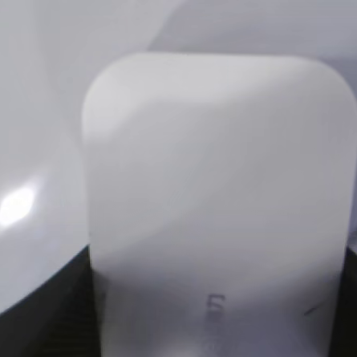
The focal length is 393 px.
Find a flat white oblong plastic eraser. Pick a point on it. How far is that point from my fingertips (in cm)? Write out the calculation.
Where the fingertips would meet: pixel (212, 260), depth ≈ 12.1 cm
Flat white oblong plastic eraser: pixel (214, 185), depth ≈ 8.7 cm
Forward = object depth - fingertip depth = 8.7 - 12.1 = -3.4 cm
Right of the fingertips ≈ 0.1 cm
Down from the fingertips ≈ -2.4 cm
Distance = √(forward² + right² + down²) = √((-3.4)² + 0.1² + (-2.4)²) = 4.2 cm
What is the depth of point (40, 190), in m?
0.128
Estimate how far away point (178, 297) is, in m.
0.096
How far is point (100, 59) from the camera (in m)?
0.112
